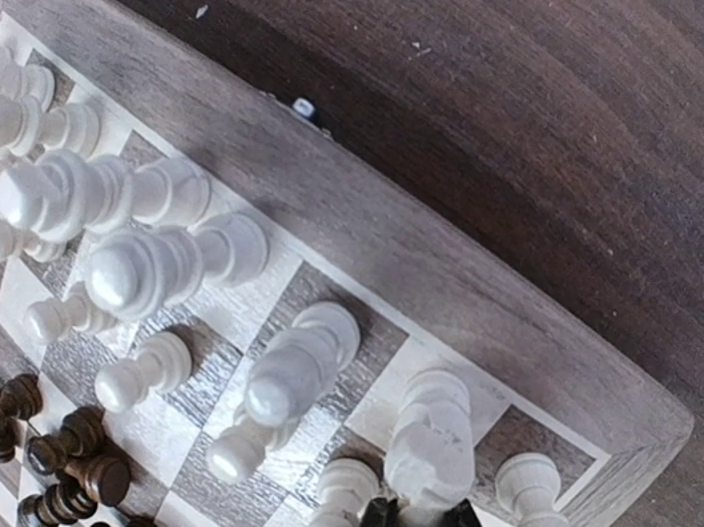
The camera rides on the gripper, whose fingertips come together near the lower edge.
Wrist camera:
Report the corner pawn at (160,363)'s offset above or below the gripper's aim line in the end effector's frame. up: 1.1 inches
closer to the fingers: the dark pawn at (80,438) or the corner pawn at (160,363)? corner pawn
